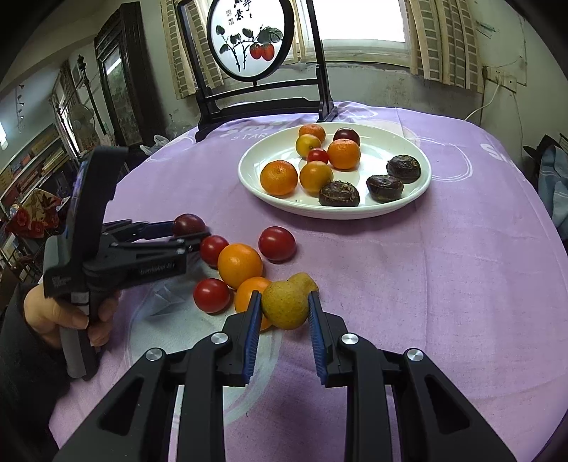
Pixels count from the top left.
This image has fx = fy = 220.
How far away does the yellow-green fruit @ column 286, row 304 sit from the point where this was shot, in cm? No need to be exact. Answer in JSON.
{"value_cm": 11}
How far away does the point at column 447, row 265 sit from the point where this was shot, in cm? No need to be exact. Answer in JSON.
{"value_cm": 16}
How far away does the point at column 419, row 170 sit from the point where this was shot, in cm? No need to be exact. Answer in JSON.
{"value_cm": 22}
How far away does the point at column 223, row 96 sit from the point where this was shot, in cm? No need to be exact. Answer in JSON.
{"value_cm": 47}
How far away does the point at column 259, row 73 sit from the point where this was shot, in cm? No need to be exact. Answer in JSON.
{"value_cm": 39}
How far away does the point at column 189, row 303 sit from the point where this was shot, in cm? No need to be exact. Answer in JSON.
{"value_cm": 18}
